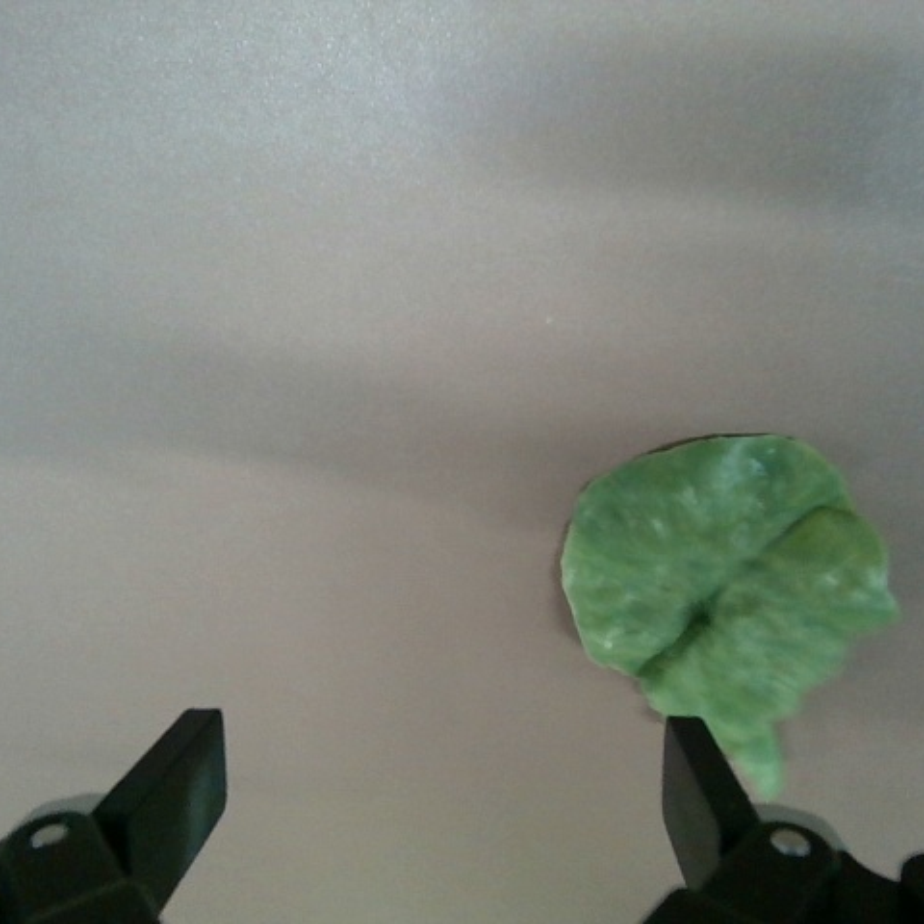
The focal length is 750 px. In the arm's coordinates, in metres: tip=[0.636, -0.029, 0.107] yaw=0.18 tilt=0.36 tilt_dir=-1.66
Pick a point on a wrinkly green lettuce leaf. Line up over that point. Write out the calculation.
Wrinkly green lettuce leaf: pixel (724, 568)
Spot straight below the gripper: (494, 512)
Gap right in the picture ~ 0.082 m
Gap up in the picture ~ -0.019 m
Picture right, in the arm's axes = (cos(yaw), sin(yaw)) = (cos(0.18), sin(0.18)) = (0.984, 0.179)
Picture up, in the arm's axes = (-sin(yaw), cos(yaw)) = (-0.179, 0.984)
Move = gap right * picture right + gap up * picture up = 0.082 * (0.984, 0.179) + (-0.019) * (-0.179, 0.984) = (0.084, -0.004) m
New position = tip + move = (0.636, -0.029) + (0.084, -0.004) = (0.720, -0.033) m
Length of the move = sqrt(0.084**2 + (-0.004)**2) = 0.084 m
Lined up before moving (within 0.02 m)? 0.084 >= 0.02, so no
